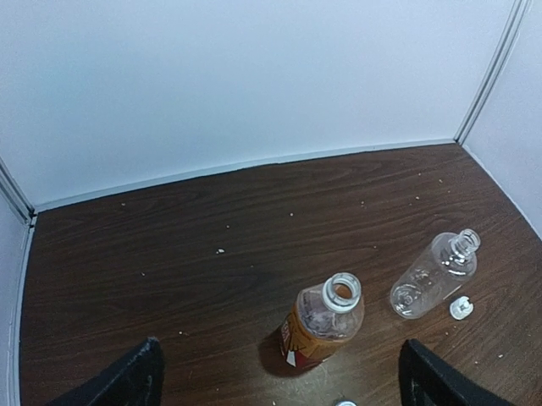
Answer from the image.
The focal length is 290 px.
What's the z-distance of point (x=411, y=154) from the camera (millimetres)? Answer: 658 millimetres.
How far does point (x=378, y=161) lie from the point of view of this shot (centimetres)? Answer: 62 centimetres.
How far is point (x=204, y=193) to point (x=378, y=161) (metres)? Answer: 0.39 metres.
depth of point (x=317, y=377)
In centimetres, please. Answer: 32 centimetres.
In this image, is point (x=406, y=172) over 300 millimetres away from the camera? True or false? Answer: True.
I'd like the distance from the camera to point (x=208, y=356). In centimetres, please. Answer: 33 centimetres.
